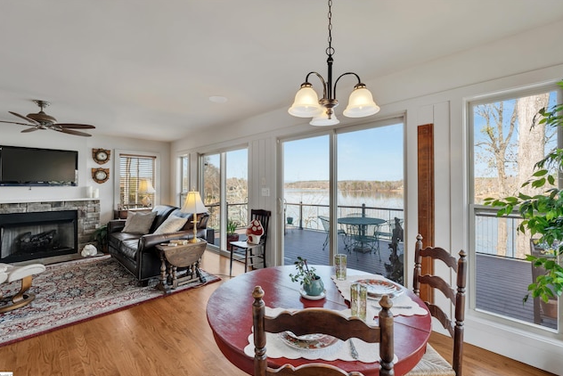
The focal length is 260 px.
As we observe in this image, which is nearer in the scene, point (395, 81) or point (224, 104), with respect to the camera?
point (395, 81)

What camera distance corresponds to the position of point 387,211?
2856 millimetres

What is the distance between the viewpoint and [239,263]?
14.9 feet

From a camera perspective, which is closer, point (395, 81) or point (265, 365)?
point (265, 365)

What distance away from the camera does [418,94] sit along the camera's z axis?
8.19 feet

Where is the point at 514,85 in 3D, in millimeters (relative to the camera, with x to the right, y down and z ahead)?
(1781, -787, 2015)

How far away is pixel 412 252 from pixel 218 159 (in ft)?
12.6

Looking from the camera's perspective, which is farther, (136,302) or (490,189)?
(136,302)

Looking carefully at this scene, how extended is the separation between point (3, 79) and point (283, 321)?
3821mm

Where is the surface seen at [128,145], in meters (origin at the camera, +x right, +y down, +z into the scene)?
(-3.44, -0.95, 5.90)

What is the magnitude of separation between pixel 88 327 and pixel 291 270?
2136 millimetres

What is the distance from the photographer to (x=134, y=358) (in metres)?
2.06

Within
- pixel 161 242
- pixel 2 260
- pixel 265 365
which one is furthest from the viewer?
pixel 2 260

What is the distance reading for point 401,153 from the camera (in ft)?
8.96

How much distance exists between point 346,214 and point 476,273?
135 centimetres

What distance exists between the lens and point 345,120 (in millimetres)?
3074

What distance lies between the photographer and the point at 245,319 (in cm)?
122

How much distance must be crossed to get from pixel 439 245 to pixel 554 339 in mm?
936

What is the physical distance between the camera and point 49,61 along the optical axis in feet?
7.71

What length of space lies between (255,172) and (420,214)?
2.54m

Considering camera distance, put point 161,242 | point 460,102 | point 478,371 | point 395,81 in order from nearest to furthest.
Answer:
1. point 478,371
2. point 460,102
3. point 395,81
4. point 161,242

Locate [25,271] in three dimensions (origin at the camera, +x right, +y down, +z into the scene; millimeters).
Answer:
(-2806, 912, 2868)

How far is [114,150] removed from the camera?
571 centimetres
